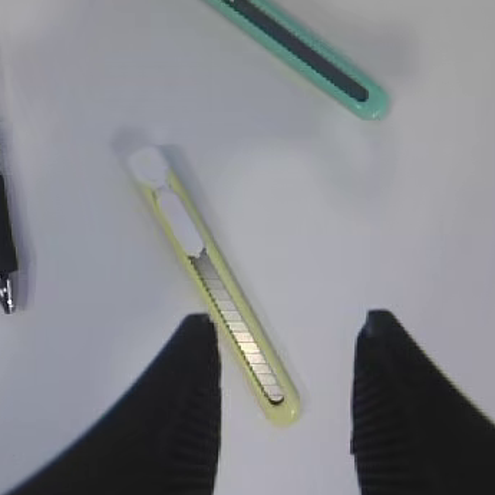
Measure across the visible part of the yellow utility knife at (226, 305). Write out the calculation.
True size: about 12.6 cm
Edge pixels: (140, 151), (292, 421)
Size in the image = sqrt((292 - 140)^2 + (421 - 151)^2) = 310 px
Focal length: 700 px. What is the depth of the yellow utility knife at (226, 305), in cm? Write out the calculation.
Distance = focal length * true size / size in the image = 700 * 12.6 / 310 = 28.5 cm
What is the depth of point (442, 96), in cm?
30.8
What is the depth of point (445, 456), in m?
0.076
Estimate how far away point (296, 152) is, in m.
0.298
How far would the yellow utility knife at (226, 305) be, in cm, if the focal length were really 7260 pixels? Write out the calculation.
Distance = focal length * true size / size in the image = 7260 * 12.6 / 310 = 295.1 cm
